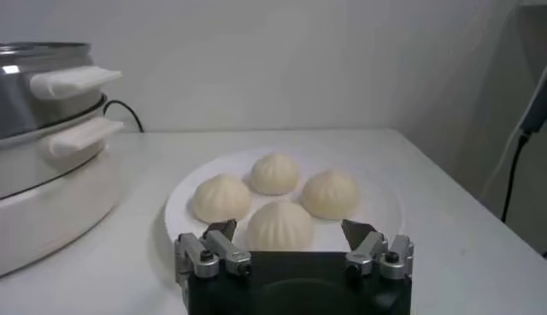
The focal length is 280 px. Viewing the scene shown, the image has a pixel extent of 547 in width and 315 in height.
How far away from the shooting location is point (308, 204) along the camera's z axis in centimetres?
38.0

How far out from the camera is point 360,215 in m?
0.372

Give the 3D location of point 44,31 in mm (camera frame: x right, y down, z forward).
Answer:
(-505, -281, 611)

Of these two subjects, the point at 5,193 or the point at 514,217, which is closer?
the point at 5,193

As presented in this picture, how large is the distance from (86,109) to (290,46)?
1.411 ft

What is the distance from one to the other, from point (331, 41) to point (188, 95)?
0.347 metres

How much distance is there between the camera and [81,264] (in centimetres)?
30.8

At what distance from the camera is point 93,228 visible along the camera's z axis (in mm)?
362

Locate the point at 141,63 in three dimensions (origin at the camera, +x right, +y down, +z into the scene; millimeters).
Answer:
(-301, -216, 628)

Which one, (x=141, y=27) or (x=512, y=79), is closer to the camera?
(x=141, y=27)

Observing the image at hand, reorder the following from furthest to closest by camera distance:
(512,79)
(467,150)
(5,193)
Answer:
(467,150) > (512,79) > (5,193)

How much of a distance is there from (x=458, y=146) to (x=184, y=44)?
741 millimetres

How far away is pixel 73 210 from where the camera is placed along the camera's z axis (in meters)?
0.326

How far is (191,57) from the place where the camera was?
62.6cm

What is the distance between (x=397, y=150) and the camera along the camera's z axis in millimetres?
599

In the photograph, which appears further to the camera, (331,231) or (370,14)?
(370,14)

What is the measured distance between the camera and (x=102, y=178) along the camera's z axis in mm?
369

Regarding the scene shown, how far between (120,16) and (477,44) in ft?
2.597

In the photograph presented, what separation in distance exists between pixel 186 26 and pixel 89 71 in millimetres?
344

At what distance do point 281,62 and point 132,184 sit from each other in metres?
0.398

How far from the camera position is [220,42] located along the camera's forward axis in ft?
2.012

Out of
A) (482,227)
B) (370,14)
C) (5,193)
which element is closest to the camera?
(5,193)

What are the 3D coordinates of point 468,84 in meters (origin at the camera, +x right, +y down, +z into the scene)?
(0.467, -0.185, 0.683)
